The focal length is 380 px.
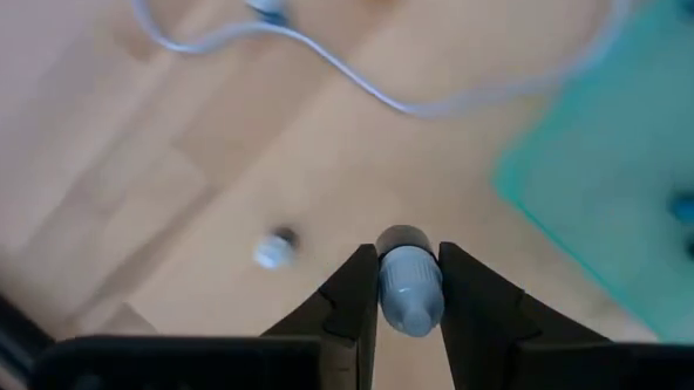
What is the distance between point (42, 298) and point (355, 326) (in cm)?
29.8

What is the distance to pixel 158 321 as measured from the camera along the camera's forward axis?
264 millimetres

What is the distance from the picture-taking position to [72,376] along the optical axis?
1.40 inches

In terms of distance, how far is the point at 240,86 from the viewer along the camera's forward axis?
0.810 feet

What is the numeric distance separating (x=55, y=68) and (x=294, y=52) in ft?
0.51

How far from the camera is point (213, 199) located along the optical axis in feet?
0.83

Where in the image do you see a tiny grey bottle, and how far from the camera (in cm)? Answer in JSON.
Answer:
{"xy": [406, 295], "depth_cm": 8.3}

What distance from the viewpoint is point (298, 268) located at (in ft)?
0.84

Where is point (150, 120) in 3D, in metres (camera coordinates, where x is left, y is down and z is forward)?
(0.128, -0.049, 0.251)

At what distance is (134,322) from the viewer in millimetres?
265

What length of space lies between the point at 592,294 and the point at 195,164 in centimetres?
28.2

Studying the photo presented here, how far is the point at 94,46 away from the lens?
24.8 centimetres

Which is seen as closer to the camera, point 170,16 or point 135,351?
point 135,351

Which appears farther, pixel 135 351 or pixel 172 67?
pixel 172 67

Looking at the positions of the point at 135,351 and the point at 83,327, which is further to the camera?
the point at 83,327

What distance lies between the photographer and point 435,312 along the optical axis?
0.08 meters

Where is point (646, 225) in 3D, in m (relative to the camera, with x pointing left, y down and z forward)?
(-0.201, 0.020, 0.245)

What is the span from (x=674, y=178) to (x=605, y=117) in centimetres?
6.3
